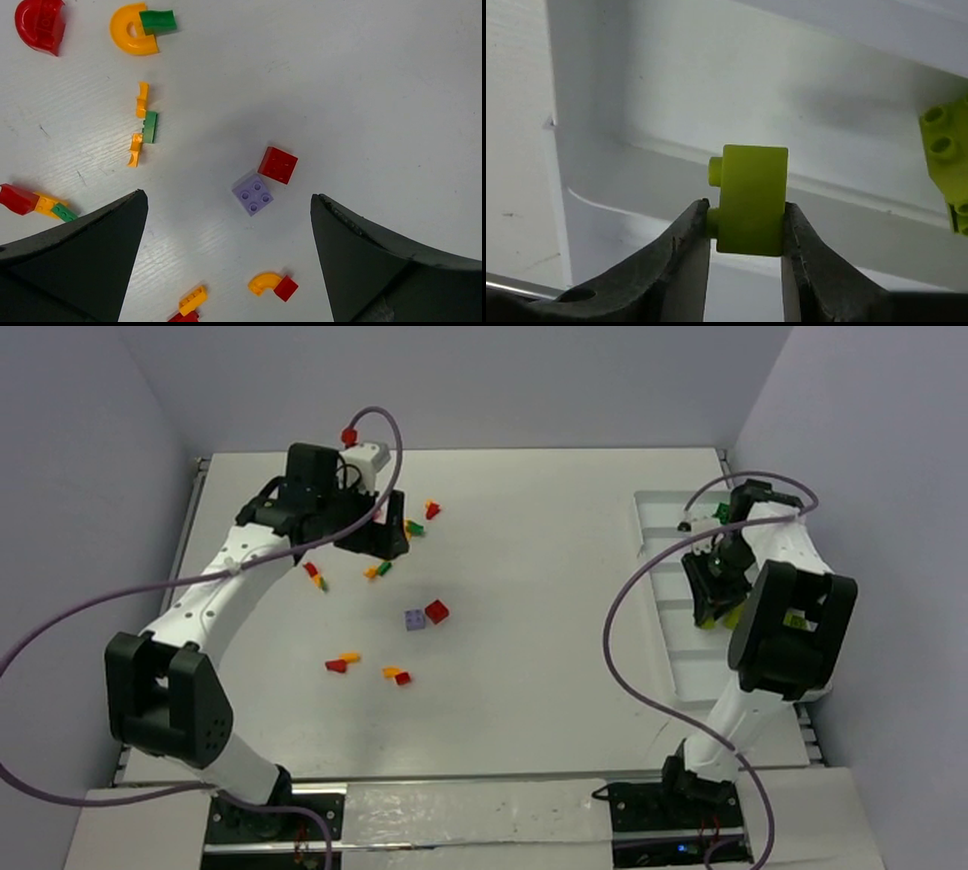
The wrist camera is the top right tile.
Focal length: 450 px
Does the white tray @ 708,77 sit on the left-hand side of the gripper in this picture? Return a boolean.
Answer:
True
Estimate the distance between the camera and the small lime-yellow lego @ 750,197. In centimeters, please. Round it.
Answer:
14
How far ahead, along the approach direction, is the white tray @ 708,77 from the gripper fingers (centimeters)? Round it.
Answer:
5
